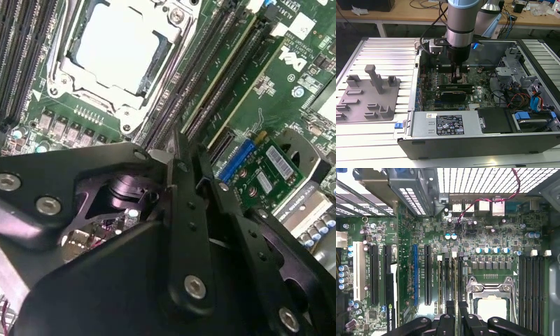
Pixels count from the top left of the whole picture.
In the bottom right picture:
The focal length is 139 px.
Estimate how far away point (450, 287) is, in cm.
21.1
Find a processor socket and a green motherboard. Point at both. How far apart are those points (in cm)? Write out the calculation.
Processor socket: pixel (489, 306), depth ≈ 20.6 cm
Green motherboard: pixel (489, 234), depth ≈ 21.2 cm
Offset in the image plane ≈ 10.8 cm
Depth offset = 21.2 - 20.6 = 0.6 cm
Total distance = √(offset in the image plane² + depth offset²) = √(10.8² + 0.6²) = 10.8 cm
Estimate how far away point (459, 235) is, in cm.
21.2
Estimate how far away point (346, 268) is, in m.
0.209
